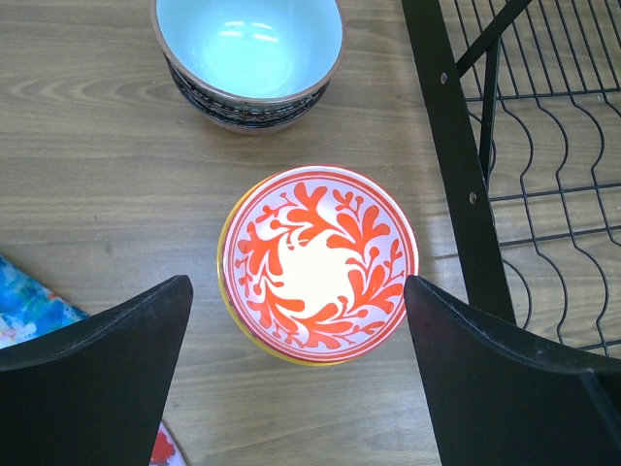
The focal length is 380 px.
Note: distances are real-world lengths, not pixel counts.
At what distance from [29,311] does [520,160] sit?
40.6 cm

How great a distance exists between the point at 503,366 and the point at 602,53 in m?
0.457

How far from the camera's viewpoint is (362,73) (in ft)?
1.122

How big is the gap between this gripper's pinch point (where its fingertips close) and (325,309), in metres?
0.110

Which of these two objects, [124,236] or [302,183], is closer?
[302,183]

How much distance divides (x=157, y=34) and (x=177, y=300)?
0.167 m

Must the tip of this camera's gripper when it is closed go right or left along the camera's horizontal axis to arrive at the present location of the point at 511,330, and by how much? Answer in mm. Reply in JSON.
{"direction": "right", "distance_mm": 54}

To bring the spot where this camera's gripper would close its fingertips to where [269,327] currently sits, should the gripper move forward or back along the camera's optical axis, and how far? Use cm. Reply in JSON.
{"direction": "forward", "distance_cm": 7.0}

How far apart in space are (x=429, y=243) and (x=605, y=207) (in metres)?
0.181

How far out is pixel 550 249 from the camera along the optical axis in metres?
0.332

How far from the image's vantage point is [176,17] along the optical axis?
230mm

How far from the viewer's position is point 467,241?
0.281m

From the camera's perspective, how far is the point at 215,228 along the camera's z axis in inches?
11.67

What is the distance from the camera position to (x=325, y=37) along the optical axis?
253 mm

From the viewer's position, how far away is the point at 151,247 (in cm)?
28.7

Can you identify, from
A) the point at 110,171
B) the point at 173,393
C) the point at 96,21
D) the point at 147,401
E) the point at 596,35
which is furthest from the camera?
the point at 596,35

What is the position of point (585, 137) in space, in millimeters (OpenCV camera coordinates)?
(262, -96, 361)

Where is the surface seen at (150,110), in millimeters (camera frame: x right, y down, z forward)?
(-132, -104, 308)

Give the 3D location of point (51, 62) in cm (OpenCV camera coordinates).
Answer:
(-21.2, -14.2, 30.5)

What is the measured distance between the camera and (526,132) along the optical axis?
35.3 cm

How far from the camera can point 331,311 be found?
254mm

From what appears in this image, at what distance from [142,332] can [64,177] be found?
0.789 feet

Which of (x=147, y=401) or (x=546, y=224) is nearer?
(x=147, y=401)

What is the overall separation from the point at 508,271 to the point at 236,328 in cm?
23.1

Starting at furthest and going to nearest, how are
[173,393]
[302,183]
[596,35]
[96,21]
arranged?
[596,35]
[96,21]
[173,393]
[302,183]

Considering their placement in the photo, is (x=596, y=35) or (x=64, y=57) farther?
(x=596, y=35)

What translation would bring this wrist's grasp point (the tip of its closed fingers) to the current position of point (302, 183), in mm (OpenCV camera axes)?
(0, -52, 88)
